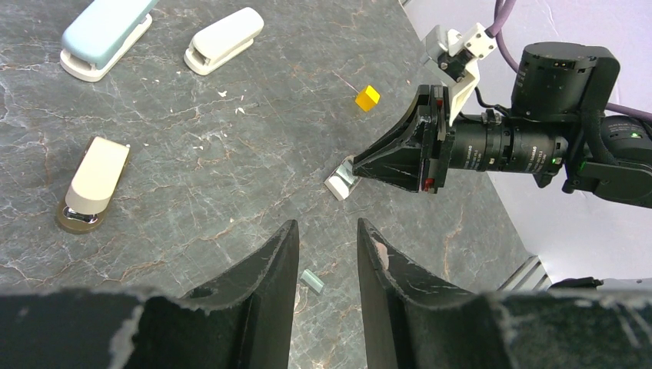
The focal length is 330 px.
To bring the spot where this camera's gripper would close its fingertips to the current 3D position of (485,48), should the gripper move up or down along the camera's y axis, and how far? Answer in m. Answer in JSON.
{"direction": "up", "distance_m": 0.126}

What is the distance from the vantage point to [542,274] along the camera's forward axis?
2.349 ft

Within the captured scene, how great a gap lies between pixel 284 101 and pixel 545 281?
671mm

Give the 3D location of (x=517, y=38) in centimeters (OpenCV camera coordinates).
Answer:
(40.4, -31.8, 71.4)

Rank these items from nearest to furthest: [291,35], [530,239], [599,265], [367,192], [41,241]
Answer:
[41,241] < [367,192] < [291,35] < [599,265] < [530,239]

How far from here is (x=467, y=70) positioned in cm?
27.3

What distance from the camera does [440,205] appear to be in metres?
0.552

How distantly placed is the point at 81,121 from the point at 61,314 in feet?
0.925

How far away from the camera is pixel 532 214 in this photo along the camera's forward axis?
2.389ft

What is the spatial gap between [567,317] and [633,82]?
0.789 m

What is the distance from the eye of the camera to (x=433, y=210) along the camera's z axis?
53.1 centimetres

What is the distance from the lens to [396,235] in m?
0.443

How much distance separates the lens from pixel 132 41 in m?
0.300

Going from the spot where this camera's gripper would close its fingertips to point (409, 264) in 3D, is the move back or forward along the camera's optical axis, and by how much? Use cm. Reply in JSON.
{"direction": "back", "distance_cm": 5.4}

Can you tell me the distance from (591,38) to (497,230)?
40.6 centimetres

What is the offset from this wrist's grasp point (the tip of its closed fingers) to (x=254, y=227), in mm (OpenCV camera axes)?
(-70, 21, 164)

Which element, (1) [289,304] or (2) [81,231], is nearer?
(1) [289,304]

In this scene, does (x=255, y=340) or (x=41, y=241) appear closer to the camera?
(x=255, y=340)

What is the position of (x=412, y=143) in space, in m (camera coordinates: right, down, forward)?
(0.080, -0.042, 0.328)

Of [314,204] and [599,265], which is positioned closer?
[314,204]

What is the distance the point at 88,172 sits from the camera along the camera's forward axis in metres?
0.205

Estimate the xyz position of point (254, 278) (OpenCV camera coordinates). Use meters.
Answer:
(-0.019, 0.023, 0.083)

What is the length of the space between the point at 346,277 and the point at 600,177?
251 mm

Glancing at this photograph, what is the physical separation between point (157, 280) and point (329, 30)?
1.540 ft

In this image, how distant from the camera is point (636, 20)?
582mm

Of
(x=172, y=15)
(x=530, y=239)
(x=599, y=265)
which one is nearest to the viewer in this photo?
(x=172, y=15)

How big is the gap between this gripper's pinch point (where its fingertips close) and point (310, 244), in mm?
202
